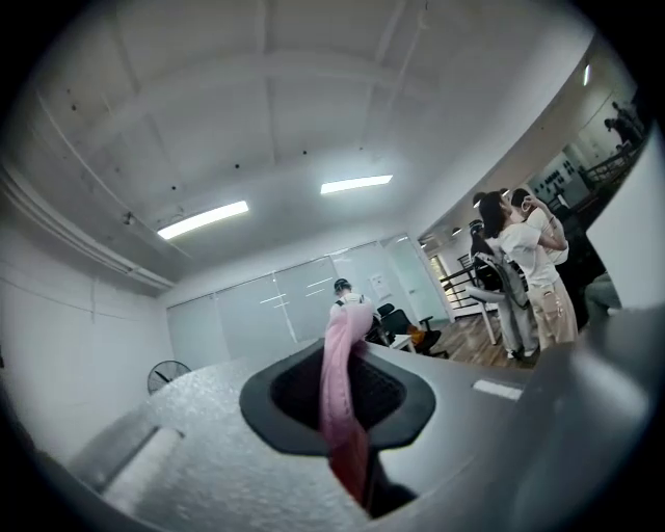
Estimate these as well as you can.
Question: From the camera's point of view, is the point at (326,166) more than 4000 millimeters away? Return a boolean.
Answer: false

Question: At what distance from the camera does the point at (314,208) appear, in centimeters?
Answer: 351.8 centimeters

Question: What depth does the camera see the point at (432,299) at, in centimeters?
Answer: 335.8 centimeters

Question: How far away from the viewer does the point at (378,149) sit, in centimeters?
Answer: 277.4 centimeters

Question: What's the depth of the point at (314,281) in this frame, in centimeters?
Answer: 290.8 centimeters

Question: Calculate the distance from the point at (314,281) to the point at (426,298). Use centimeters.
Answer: 270.4 centimeters

